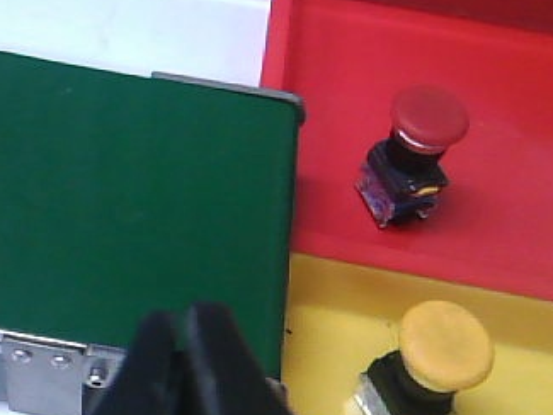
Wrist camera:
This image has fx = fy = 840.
Query: If you start at the red-capped button near (431, 123) and move toward the yellow button near (446, 347) in the picture, do you go down or up?
Result: down
Query: Is the yellow button near (446, 347) wider than a width of 6 cm?
Result: no
Query: Can you confirm whether the red-capped button near (431, 123) is wider than 5 cm?
Result: no
Query: which way should the yellow button near (446, 347) move sideways to be horizontally centered in the image? one word please.
Result: left
Query: Give the horizontal direction the red-capped button near (431, 123) has to move in to be centred in the image.
Result: left
